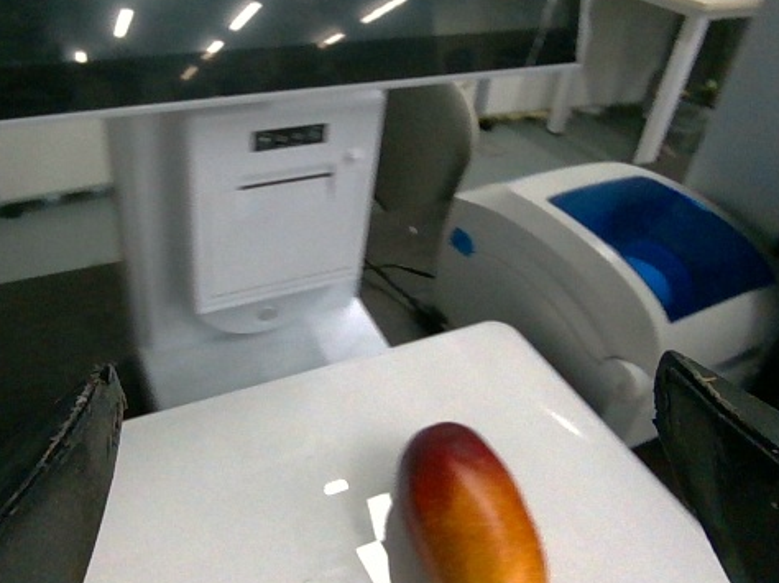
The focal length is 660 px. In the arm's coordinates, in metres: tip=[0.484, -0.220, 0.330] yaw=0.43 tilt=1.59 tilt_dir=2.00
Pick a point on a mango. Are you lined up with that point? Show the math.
Mango: pixel (472, 526)
Where the gripper would land if lowered straight down: below the image
Error right in the image ≈ 0.079 m
Error up in the image ≈ 0.123 m
Image right, in the arm's axes = (cos(yaw), sin(yaw)) = (cos(0.43), sin(0.43)) = (0.909, 0.417)
Image up, in the arm's axes = (-sin(yaw), cos(yaw)) = (-0.417, 0.909)
Move = error right × image right + error up × image up = 0.079 × (0.909, 0.417) + 0.123 × (-0.417, 0.909) = (0.021, 0.145) m
Target = tip + move = (0.484, -0.220) + (0.021, 0.145) = (0.505, -0.075) m
Distance to move = √(0.021² + 0.145²) = 0.147 m
Lined up (within 0.02 m)? 0.147 ≥ 0.02, so no
